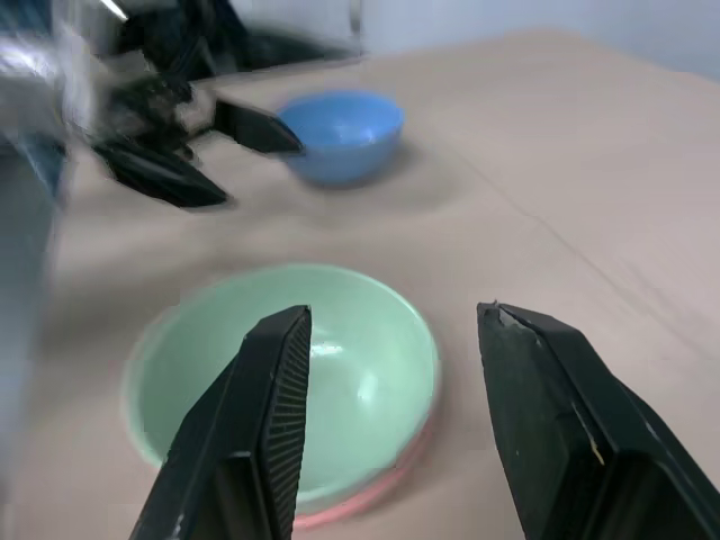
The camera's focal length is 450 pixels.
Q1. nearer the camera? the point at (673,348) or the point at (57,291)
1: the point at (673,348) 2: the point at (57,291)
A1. 1

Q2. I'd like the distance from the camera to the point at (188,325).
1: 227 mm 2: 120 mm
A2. 1

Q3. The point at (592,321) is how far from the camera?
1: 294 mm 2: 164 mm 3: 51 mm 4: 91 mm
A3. 1

